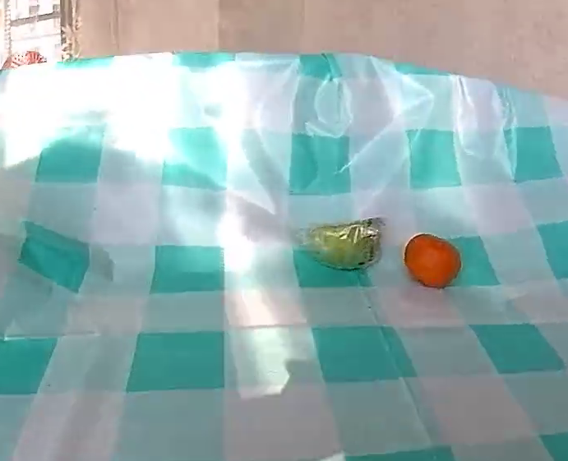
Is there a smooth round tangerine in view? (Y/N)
Y
